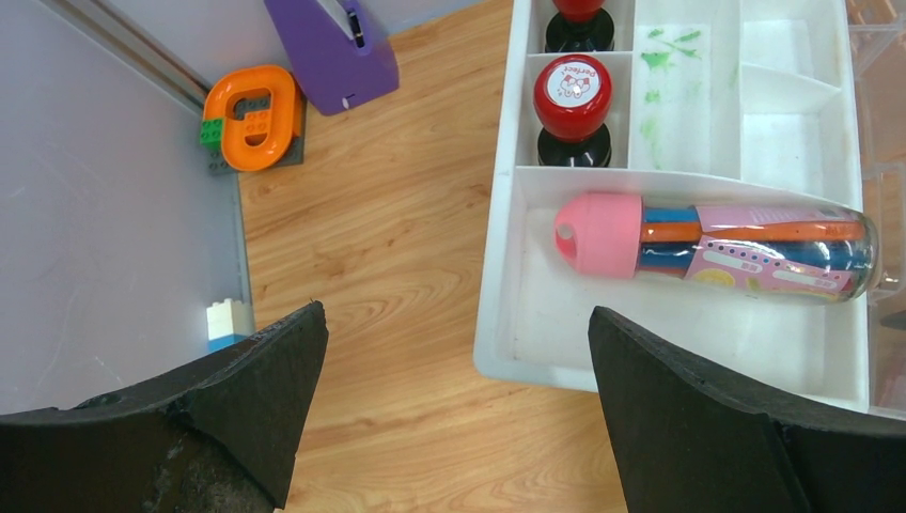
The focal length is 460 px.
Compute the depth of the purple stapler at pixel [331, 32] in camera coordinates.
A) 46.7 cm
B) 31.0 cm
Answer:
A) 46.7 cm
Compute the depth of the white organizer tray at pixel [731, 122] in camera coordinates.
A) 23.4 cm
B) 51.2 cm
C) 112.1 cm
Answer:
A) 23.4 cm
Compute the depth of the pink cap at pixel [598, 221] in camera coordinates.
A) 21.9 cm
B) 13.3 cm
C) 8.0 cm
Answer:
A) 21.9 cm
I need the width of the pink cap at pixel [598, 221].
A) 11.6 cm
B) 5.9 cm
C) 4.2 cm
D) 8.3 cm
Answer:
C) 4.2 cm
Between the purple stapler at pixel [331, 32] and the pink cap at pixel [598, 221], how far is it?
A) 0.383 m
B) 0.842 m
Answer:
A) 0.383 m
